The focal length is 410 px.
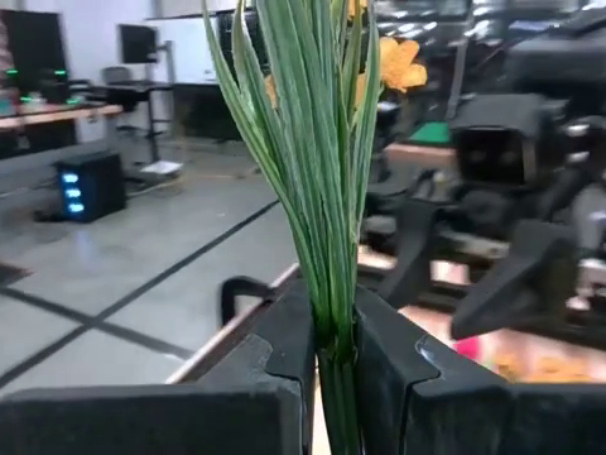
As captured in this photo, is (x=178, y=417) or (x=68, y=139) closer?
(x=178, y=417)

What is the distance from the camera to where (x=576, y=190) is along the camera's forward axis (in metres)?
0.250

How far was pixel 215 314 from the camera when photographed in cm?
210.5

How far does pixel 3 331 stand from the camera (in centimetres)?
193.1

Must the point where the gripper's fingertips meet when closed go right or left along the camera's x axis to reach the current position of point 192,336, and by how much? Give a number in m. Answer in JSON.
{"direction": "left", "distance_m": 0.536}

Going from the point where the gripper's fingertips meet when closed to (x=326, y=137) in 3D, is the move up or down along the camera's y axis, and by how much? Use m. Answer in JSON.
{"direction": "up", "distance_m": 0.040}

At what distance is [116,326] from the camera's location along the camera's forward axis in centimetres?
199.1

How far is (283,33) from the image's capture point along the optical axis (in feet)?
0.287

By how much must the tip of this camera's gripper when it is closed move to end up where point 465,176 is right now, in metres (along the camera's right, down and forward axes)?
(0.100, -0.054, 0.164)

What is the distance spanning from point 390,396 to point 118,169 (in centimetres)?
375.7

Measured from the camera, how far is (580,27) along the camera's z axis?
9.91 inches

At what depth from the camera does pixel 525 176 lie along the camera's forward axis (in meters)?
0.247

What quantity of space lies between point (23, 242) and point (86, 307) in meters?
1.177

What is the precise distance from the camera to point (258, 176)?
14.831ft

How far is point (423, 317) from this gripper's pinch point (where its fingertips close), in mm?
575

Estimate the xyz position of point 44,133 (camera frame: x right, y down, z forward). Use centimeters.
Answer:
(-205.9, -74.9, 317.8)

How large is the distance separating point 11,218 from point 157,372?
248.3 centimetres

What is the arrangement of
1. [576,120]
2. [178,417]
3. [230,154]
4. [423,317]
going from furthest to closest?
[230,154] → [423,317] → [576,120] → [178,417]

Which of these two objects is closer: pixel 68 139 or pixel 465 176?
pixel 465 176

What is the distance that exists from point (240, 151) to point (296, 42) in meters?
5.411

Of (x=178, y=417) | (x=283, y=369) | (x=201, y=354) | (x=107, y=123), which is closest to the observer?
(x=178, y=417)

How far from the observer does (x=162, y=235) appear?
3.067 m

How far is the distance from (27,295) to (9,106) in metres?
1.529

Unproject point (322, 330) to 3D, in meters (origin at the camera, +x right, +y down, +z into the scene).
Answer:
(0.004, 0.023, 0.089)

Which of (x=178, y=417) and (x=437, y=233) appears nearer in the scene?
(x=178, y=417)

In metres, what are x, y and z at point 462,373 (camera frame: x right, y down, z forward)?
(0.024, 0.022, 0.061)

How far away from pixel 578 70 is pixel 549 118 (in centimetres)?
4.1
